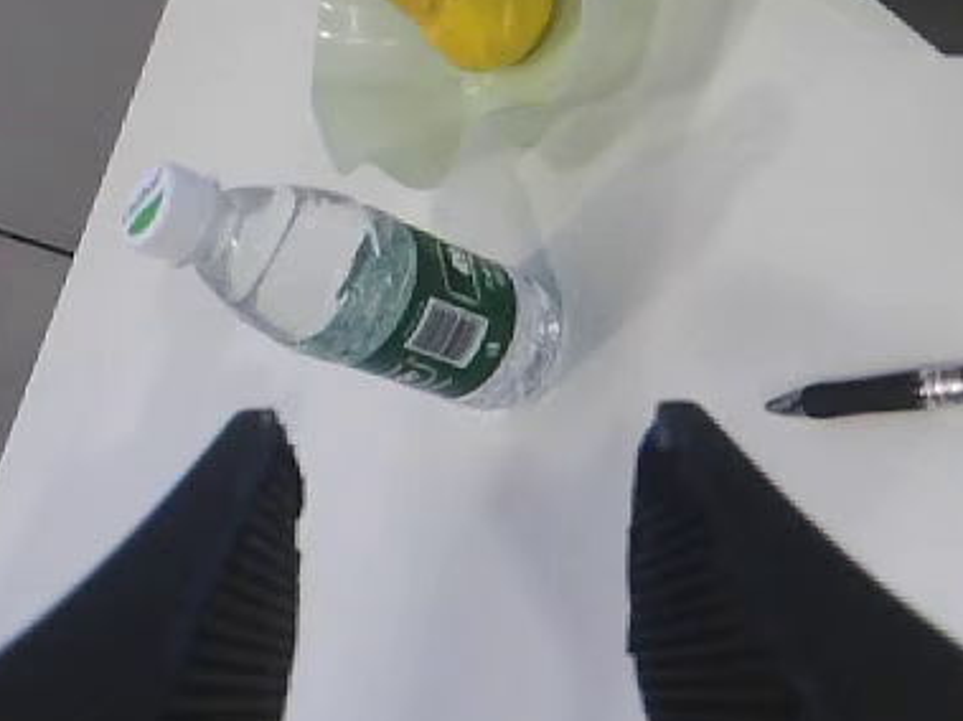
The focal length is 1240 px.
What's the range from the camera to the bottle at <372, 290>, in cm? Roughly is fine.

about 44 cm

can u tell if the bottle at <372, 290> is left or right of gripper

left

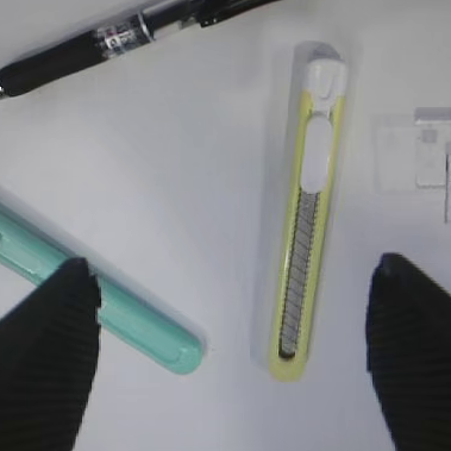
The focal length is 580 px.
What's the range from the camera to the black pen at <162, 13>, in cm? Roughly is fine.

about 20 cm

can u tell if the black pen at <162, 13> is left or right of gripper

left

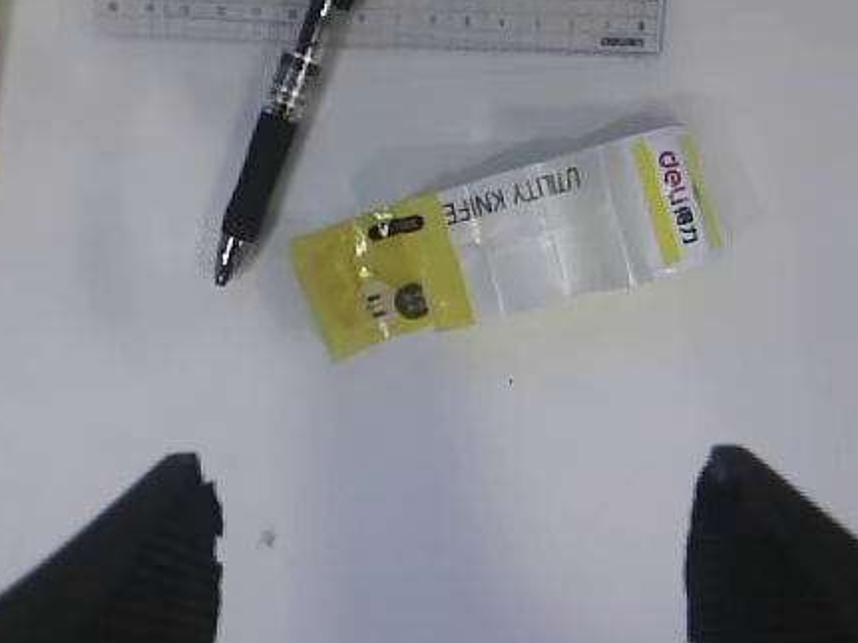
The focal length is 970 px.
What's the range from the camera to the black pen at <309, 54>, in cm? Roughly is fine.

about 28 cm

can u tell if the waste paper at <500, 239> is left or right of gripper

right

